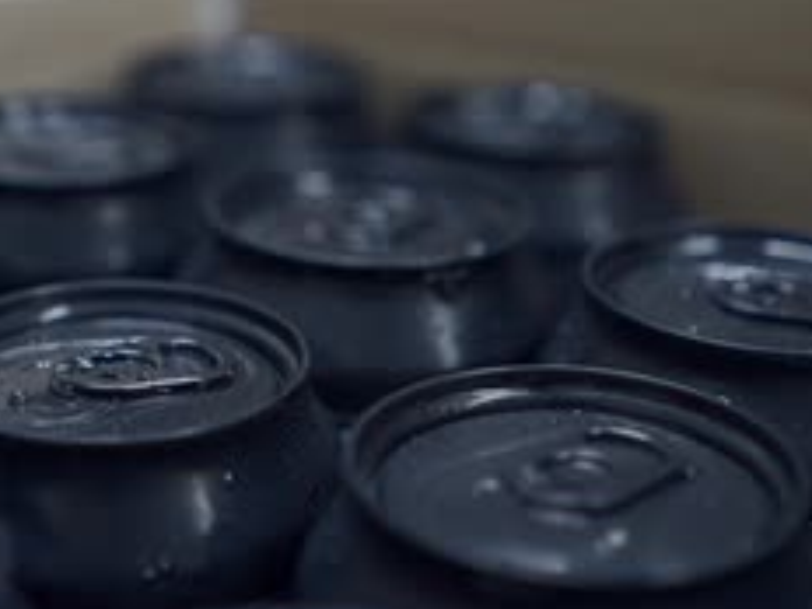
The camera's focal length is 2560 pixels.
How far is the can top rim at (579, 386) from where the picture was taken?
~320 mm
So is the black aluminum can at (127, 442) further from the camera than 710 mm, would you say? True or false?
False
If I drew a straight line from the can top rim at (579, 386) to the black aluminum can at (127, 442), how long would it be?
~60 mm
is the spot at (642, 264) more distant from the lens than the can lid at (575, 477)
True or false?
True
What is the depth value of the spot at (369, 341)?
~345 mm
How far away from the viewer does the spot at (131, 379) sit?
~324 mm
